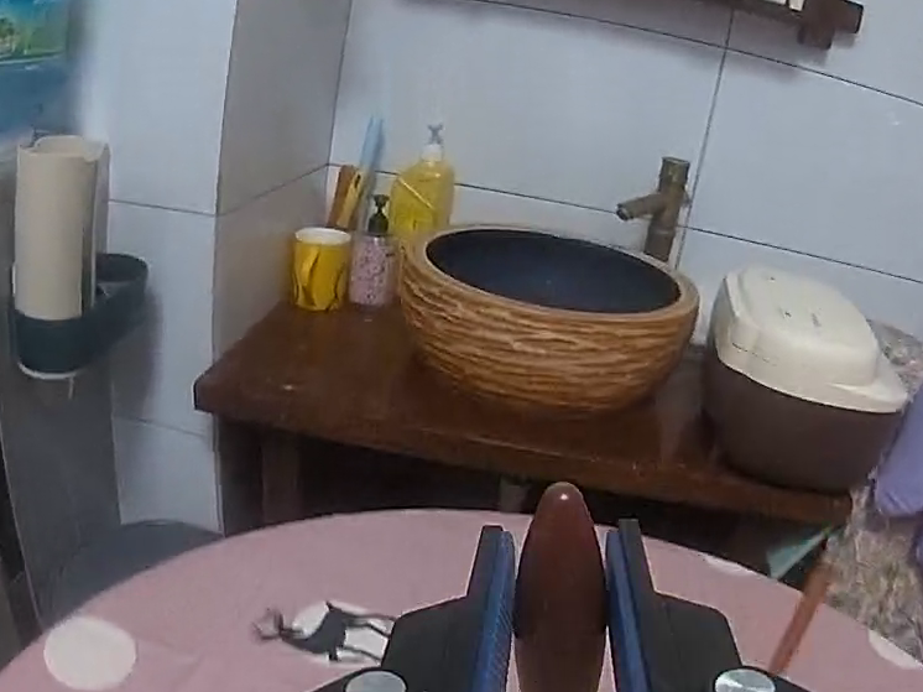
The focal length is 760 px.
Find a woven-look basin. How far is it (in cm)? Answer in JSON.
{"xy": [528, 317], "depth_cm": 81.0}
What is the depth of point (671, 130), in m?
1.151
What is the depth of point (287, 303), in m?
1.072
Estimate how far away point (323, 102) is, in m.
1.078
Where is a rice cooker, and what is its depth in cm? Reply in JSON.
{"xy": [803, 395], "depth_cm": 76.8}
